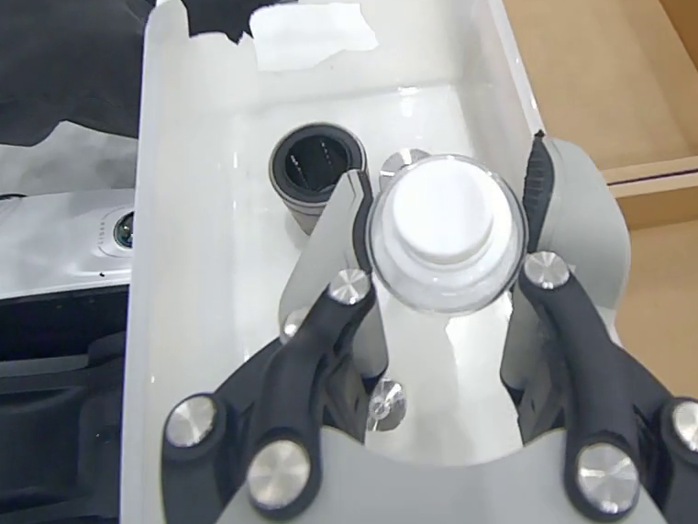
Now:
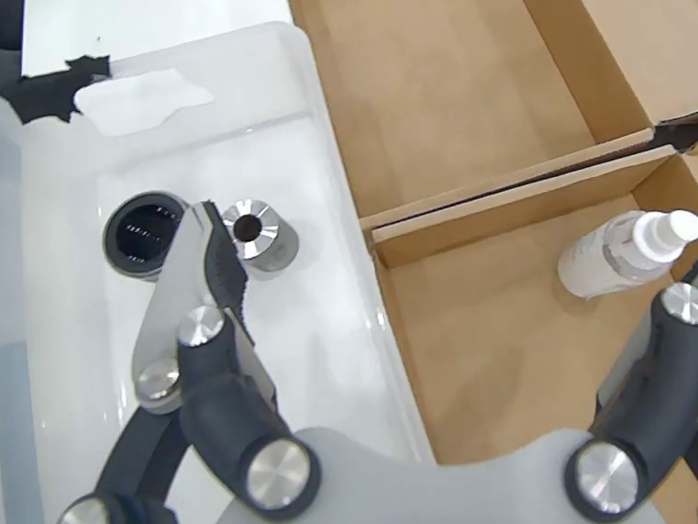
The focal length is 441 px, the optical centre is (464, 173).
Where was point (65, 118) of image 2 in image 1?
[234, 38]
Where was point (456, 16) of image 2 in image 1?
[597, 10]
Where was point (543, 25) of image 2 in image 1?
[685, 30]
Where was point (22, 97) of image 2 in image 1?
[199, 5]
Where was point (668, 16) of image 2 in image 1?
out of view
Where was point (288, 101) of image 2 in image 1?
[440, 64]
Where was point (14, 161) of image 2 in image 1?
[175, 72]
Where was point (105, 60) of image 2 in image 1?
out of view
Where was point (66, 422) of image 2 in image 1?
[173, 368]
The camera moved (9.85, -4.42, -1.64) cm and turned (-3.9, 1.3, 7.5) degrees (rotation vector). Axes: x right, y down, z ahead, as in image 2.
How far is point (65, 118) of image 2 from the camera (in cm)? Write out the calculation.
Same point in image 1: (234, 38)
Lens distortion: too large to triangulate
Depth ≈ 27.0 cm
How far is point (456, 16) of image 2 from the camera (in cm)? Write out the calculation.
Same point in image 1: (597, 10)
Lens distortion: small
With the camera's turn undone = (597, 10) rotated by (3.9, -1.3, -7.5) degrees = (565, -40)
Shift in x = 565 - 456 = 109 px
Pixels from centre = 565 - 464 = 101 px
Depth = (focal length · move right - pixels from centre · move ahead) / shift = (441 · 9.85 - 101 · (-1.64)) / 109 = (4343.85 - (-165.64)) / 109 = 4509.49 / 109 = 41.4 cm
